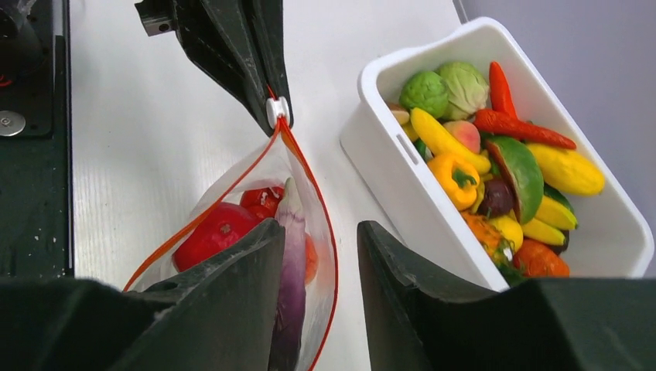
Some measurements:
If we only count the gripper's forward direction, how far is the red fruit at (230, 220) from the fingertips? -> 60mm
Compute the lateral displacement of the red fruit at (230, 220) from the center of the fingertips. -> 70mm left
